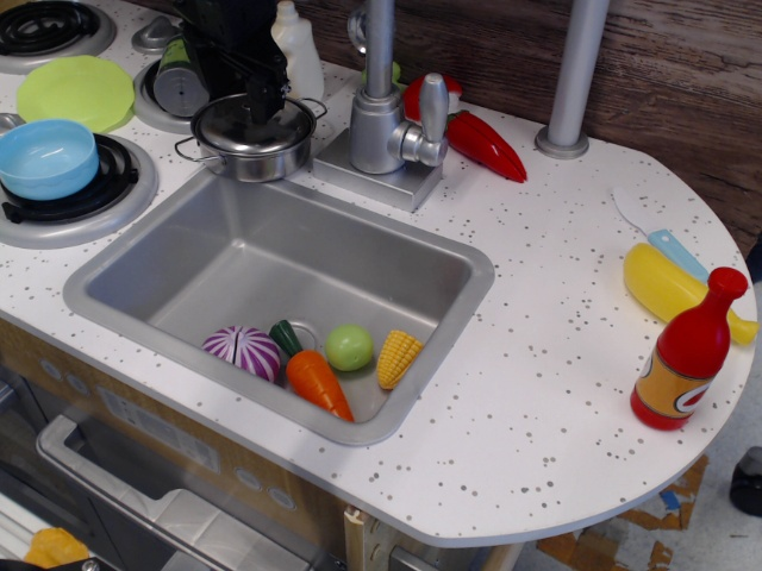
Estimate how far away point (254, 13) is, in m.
0.49
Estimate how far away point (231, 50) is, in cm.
49.6
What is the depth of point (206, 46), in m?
0.53
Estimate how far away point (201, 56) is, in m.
0.53
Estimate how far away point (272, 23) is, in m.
0.51
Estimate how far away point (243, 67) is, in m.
0.52
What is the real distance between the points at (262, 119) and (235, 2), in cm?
8.9
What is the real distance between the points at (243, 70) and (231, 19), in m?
0.05
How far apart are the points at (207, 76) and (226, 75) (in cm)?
2.1
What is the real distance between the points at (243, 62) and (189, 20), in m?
0.05
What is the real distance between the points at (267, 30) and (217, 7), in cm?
4.5
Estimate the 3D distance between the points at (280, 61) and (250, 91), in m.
0.04
